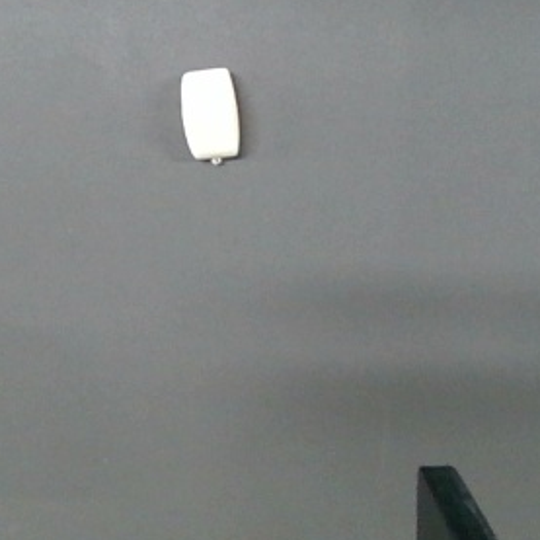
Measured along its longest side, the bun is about seven centimetres.
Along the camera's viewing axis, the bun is fifty-three centimetres out.
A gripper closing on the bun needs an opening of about four centimetres.
